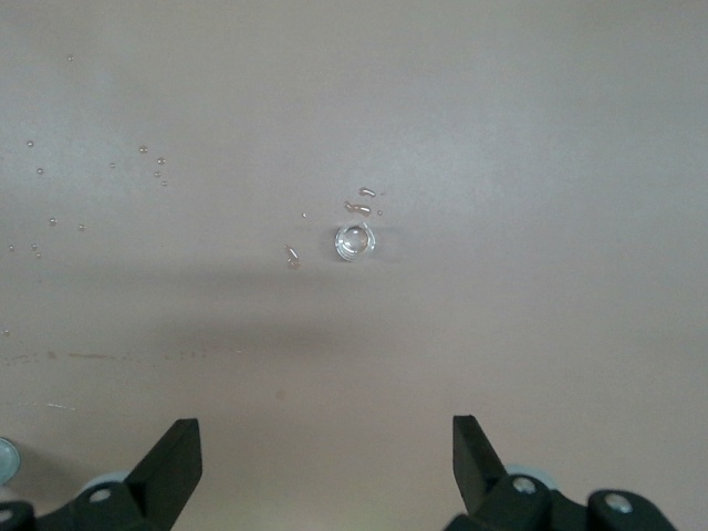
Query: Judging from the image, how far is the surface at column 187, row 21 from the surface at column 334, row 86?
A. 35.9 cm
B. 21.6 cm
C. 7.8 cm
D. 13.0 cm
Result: B.
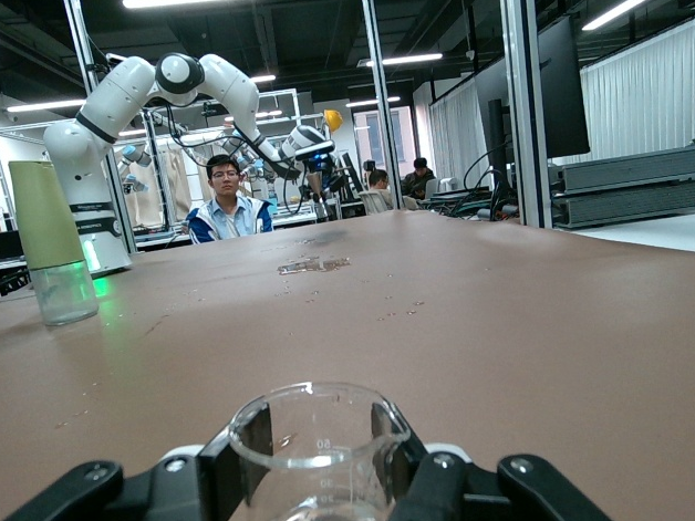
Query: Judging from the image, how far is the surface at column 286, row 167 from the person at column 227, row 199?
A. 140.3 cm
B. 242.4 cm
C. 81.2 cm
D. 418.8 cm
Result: A.
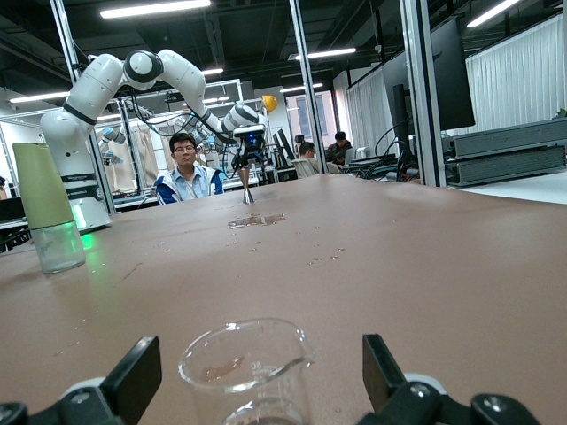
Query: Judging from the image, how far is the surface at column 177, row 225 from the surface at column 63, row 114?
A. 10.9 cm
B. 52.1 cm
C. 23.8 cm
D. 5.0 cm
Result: B.
